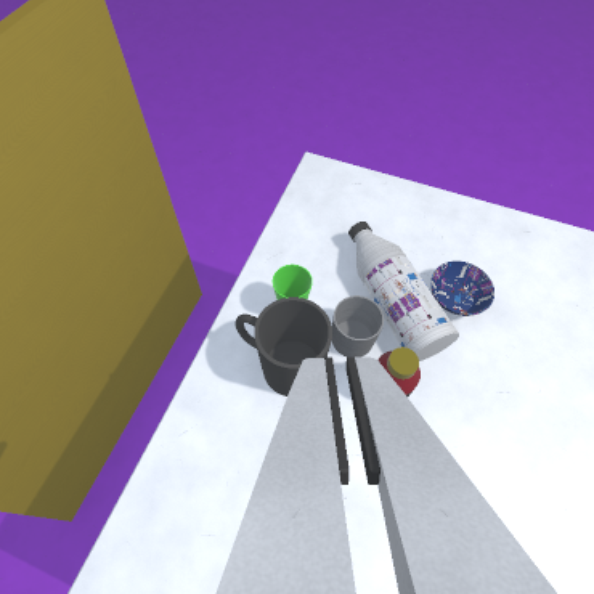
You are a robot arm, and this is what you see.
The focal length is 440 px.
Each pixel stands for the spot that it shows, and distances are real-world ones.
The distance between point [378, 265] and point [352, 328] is 8.8 cm.
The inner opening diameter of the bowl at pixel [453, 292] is 7.8 cm.
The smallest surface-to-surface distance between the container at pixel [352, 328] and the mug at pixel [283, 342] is 1.8 cm.
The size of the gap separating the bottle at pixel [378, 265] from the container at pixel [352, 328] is 1.2 cm.
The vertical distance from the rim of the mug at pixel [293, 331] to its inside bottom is 9.8 cm.
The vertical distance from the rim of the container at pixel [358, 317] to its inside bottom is 5.7 cm.
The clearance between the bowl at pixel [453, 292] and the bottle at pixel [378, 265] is 0.7 cm.
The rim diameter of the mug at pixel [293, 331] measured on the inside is 7.3 cm.
